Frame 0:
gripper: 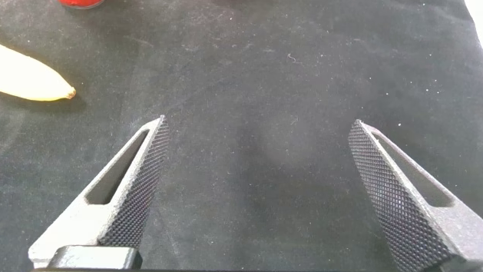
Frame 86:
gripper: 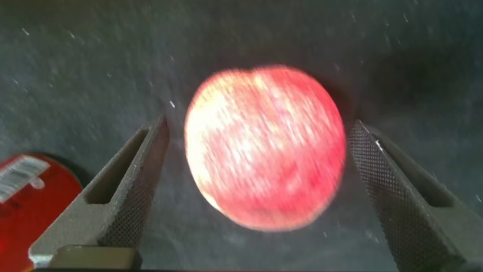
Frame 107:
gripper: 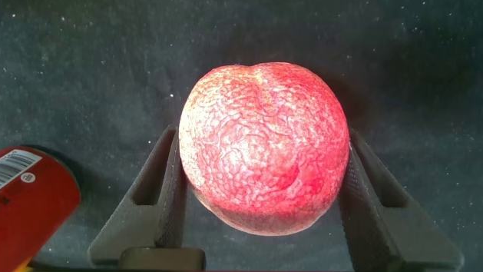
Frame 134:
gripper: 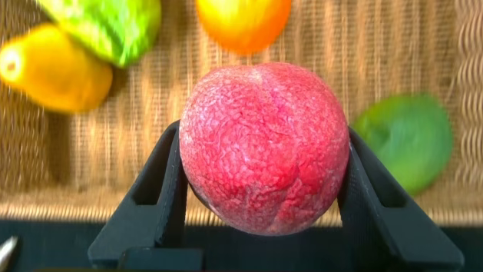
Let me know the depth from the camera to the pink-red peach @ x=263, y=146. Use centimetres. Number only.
8.5
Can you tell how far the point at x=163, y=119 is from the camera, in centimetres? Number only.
23.9
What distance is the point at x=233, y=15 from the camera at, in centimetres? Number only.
16.4
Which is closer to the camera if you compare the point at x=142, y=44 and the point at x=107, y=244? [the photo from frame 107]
point at x=107, y=244
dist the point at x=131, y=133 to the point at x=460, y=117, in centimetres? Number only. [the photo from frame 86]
18.4
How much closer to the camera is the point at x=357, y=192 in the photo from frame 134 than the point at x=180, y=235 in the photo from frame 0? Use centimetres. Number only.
8.2
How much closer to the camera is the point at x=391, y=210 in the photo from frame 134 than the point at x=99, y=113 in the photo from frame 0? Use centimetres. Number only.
12.9
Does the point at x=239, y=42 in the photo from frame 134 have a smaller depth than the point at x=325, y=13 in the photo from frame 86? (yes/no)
no
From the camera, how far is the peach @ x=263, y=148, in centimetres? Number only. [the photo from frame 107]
8.6
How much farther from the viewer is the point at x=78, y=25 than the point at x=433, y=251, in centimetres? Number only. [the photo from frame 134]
11.3
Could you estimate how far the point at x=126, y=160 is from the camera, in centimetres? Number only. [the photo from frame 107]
15.2
